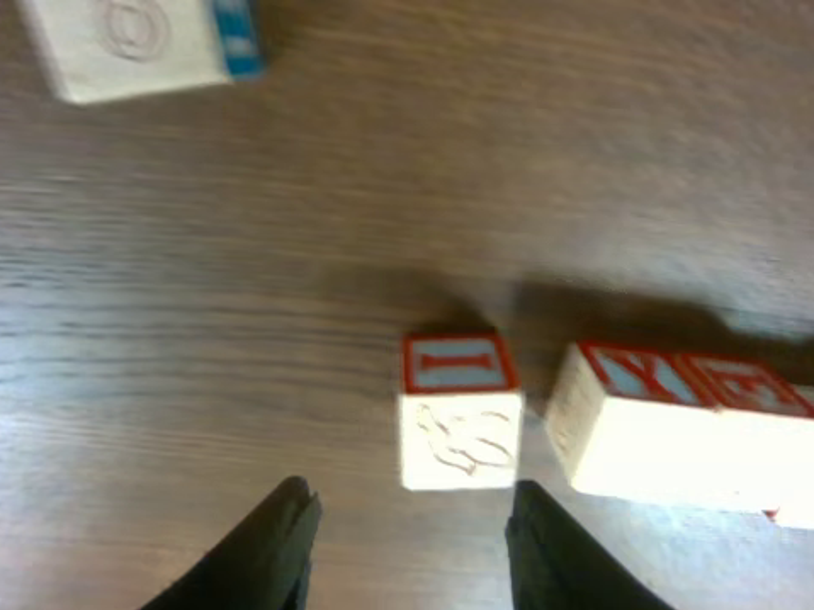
Width-wise, the red-topped block near [461, 408] comes in at 30 millimetres.
When the red-topped block near [461, 408] and the blue-edged block near [141, 41] are compared by distance to the camera, the closer is the blue-edged block.
Measured end to end, the red-topped block near [461, 408] is approximately 42 millimetres.
The distance separating the blue-edged block near [141, 41] and the red-topped block near [461, 408] is roughly 100 millimetres.
